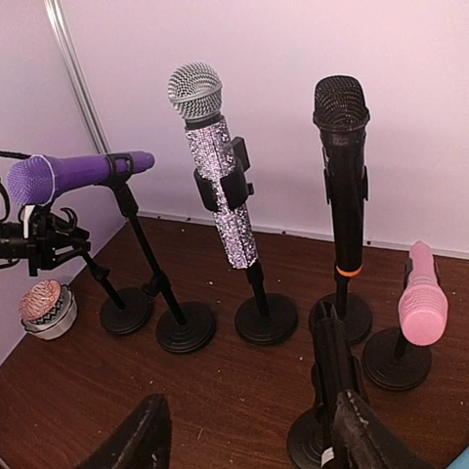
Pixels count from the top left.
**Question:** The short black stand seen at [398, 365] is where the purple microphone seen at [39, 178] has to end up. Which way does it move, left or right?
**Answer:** right

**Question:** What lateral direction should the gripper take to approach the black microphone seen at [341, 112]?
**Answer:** right

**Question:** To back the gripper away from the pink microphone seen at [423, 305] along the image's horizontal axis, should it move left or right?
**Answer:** left

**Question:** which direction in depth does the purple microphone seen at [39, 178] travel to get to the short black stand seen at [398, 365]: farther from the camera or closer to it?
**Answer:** farther

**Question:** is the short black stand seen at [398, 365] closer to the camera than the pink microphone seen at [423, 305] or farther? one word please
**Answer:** farther

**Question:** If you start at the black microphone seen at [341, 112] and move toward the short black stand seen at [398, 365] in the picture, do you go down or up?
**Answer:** down

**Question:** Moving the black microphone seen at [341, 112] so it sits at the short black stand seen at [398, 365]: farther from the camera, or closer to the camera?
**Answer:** farther

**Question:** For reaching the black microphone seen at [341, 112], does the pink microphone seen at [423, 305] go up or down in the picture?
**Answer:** up

